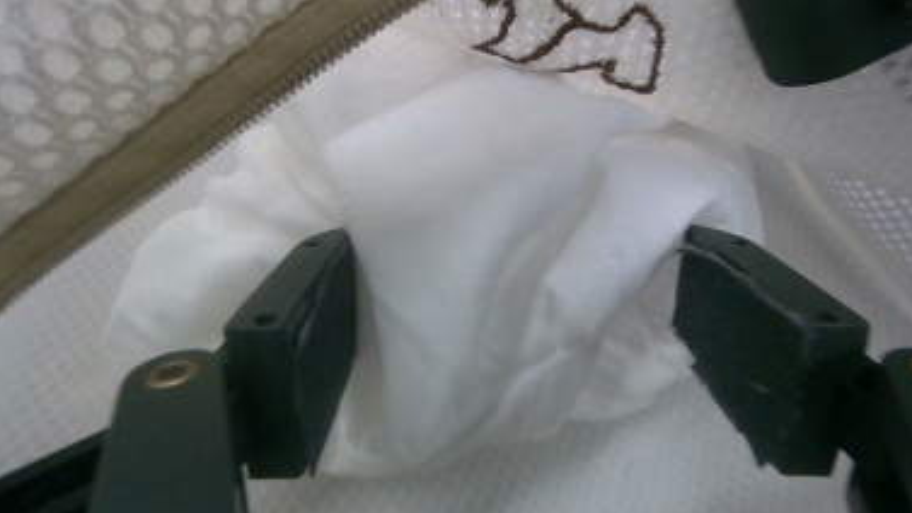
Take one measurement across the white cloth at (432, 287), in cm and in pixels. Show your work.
True size ≈ 8.6 cm
Edges: (362, 476), (515, 68)
Size in the image = √((515 − 362)² + (476 − 68)²) = 436 px
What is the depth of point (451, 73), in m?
0.095
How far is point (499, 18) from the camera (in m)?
0.107
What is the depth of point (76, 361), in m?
0.155
